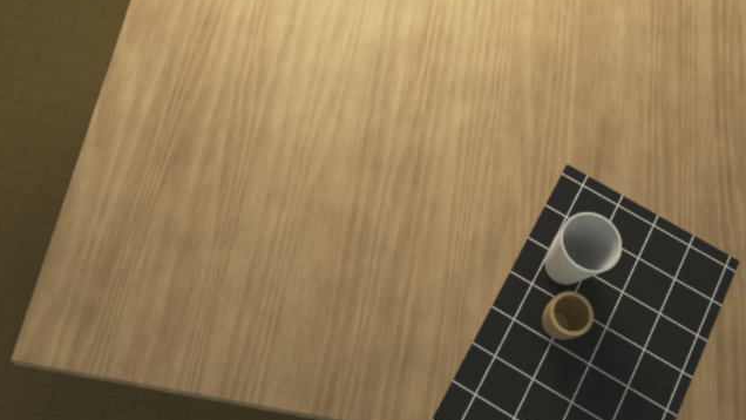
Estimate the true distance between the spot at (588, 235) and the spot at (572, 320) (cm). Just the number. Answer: 10.8
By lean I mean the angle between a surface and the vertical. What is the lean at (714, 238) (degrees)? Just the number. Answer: 89
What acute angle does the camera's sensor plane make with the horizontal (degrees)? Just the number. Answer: 20
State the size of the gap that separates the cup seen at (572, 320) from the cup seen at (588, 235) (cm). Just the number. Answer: 1.9
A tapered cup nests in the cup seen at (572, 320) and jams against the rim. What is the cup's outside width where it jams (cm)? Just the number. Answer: 4.3
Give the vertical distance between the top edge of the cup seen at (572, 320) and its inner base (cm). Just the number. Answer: 5.8
